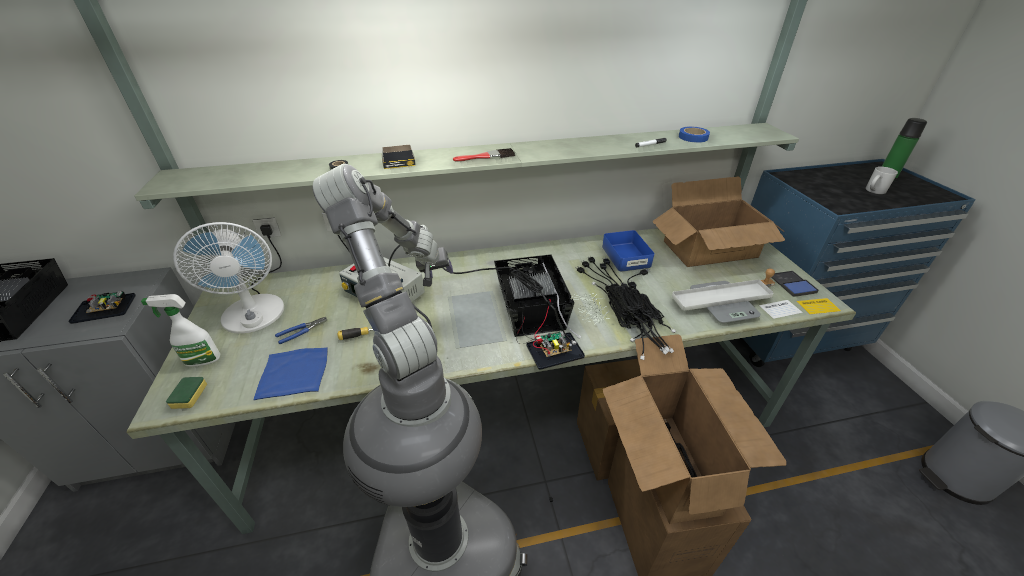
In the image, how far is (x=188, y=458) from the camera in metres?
1.416

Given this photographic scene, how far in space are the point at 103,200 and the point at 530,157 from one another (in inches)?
60.59

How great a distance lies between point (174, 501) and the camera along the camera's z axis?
1842mm

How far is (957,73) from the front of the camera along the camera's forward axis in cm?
194.0

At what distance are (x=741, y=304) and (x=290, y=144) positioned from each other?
175.3cm

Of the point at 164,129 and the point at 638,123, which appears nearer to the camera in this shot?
the point at 164,129

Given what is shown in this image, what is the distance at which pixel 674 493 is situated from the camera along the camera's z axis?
128.4 centimetres

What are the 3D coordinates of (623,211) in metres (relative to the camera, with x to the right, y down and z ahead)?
(0.526, -0.361, 2.091)

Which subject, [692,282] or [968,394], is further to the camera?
[968,394]

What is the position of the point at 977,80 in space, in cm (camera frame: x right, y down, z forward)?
(196.7, -87.7, 187.5)

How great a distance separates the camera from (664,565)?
1485 millimetres

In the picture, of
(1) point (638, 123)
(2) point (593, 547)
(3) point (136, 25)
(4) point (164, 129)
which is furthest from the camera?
(1) point (638, 123)

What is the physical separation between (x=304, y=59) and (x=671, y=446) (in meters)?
1.664

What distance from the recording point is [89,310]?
1.543 m

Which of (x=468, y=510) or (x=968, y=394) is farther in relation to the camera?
(x=968, y=394)

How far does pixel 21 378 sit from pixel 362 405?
52.08 inches

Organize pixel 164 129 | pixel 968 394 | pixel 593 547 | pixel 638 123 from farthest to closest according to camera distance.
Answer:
pixel 968 394 > pixel 638 123 > pixel 593 547 > pixel 164 129

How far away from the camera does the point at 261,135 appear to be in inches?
61.83

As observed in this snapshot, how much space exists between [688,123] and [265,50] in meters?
1.612

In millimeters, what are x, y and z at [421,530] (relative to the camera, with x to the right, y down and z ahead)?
(-259, 695, 1271)

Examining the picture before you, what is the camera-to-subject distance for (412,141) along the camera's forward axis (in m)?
1.692

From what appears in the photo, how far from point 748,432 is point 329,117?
171.2 centimetres

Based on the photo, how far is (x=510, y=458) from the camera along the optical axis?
199.2 cm
